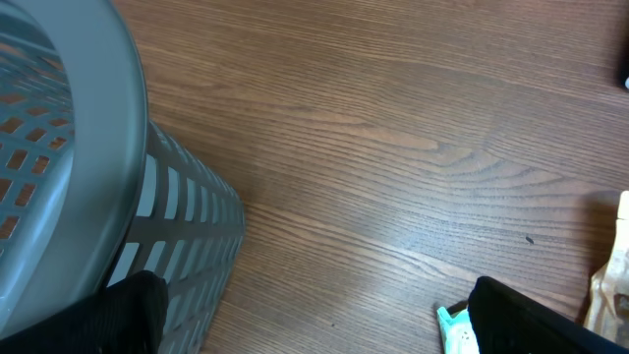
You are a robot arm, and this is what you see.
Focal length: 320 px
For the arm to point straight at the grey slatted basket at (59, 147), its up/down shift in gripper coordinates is 0.039 meters down.
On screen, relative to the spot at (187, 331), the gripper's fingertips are higher.
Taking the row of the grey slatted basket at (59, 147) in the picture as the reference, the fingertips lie below it.
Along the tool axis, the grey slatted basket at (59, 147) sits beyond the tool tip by 0.223 meters.
